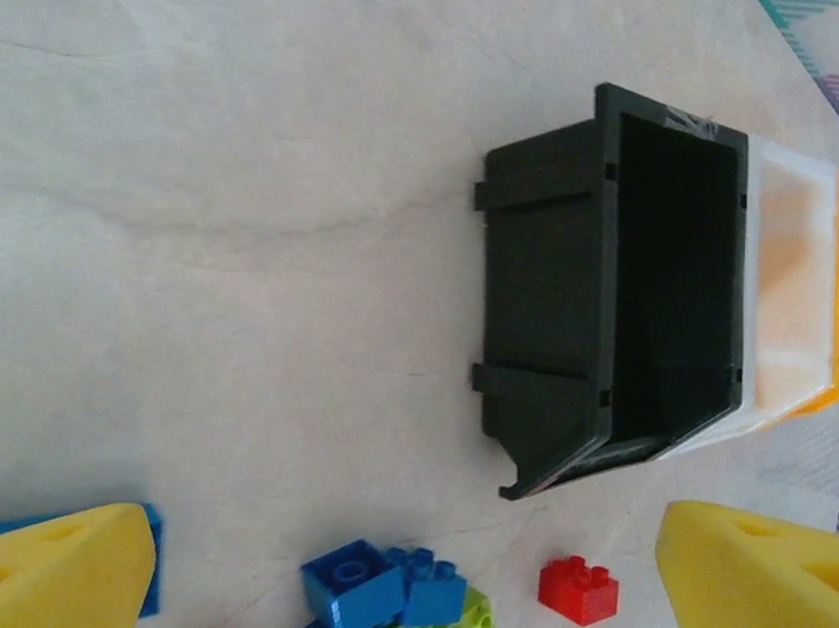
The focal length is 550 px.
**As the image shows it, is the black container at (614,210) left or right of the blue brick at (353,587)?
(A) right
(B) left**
(A)

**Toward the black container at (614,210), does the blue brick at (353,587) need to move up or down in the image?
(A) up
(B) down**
(A)

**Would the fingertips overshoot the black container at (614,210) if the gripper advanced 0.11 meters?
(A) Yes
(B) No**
(B)

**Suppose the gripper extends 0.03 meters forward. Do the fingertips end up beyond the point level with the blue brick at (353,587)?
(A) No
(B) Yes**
(A)

